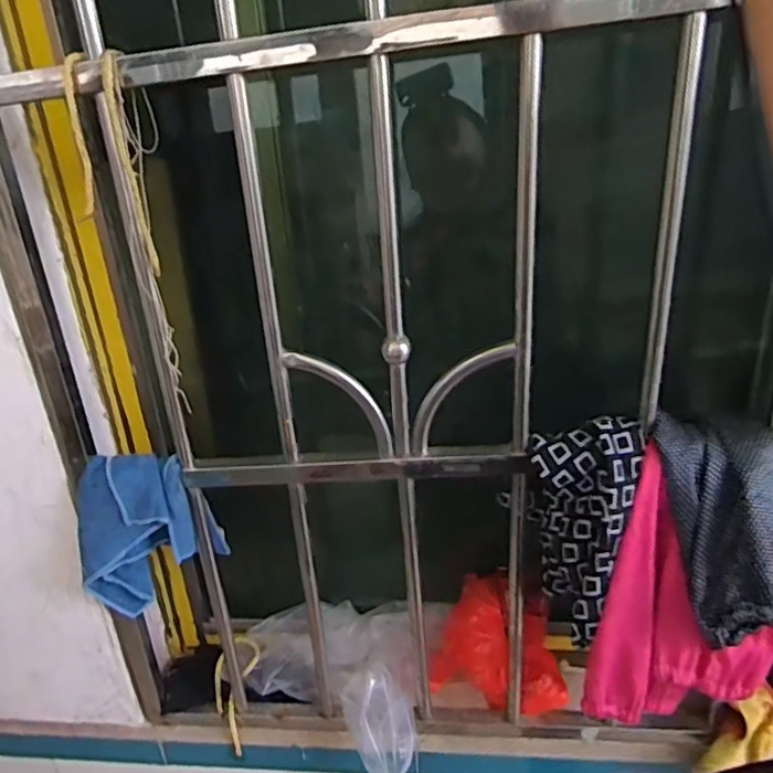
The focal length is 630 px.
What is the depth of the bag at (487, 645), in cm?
75.6
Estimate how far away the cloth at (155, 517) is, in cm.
68.7
